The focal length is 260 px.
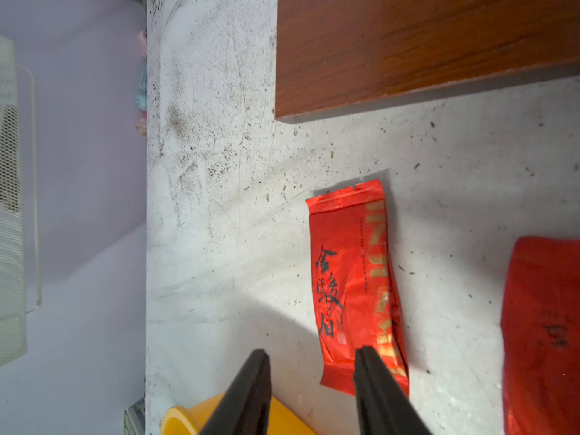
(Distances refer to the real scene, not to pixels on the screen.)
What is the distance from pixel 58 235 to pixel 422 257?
53.1 centimetres

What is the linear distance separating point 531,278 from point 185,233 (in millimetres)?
318

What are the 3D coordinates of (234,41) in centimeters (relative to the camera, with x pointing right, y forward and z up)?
(-4.9, 23.5, 14.7)

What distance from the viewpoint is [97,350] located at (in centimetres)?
50.3

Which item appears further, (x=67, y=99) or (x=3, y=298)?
(x=67, y=99)

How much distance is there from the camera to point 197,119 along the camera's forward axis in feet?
0.950

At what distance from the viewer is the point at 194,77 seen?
293 mm

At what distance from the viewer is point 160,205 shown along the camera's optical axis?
384mm

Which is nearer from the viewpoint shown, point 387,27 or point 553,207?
point 553,207

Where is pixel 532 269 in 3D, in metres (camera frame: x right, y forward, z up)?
(0.086, 0.085, -0.017)

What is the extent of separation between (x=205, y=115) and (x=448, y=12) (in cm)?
23.7

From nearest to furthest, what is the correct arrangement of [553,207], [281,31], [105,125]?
[553,207]
[281,31]
[105,125]

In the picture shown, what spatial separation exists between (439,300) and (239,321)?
18.2 centimetres

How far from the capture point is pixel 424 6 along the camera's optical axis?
0.104m

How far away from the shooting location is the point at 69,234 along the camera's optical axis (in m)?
0.446

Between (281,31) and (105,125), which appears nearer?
(281,31)

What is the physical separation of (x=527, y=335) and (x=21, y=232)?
44.7 centimetres

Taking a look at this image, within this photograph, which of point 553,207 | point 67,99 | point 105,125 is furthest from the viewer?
point 105,125

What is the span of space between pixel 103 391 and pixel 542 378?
67.6 centimetres

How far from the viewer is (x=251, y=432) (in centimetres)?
7.7

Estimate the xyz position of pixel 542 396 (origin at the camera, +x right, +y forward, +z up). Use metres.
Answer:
(0.081, 0.077, -0.053)

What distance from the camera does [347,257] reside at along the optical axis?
14.1 centimetres

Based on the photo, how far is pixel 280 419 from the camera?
0.604 ft
